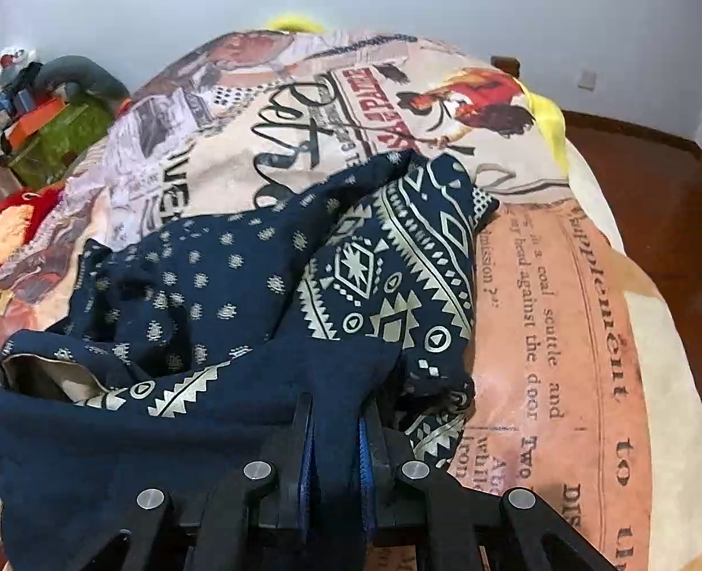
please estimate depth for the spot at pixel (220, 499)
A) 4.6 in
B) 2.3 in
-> B
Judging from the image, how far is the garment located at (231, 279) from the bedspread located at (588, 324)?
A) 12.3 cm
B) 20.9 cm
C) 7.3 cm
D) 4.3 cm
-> B
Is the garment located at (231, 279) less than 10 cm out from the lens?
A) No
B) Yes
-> A
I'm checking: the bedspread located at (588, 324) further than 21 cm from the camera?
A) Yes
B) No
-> B
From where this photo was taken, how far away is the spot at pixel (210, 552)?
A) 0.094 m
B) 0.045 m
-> B
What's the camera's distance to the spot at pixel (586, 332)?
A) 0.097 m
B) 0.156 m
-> B
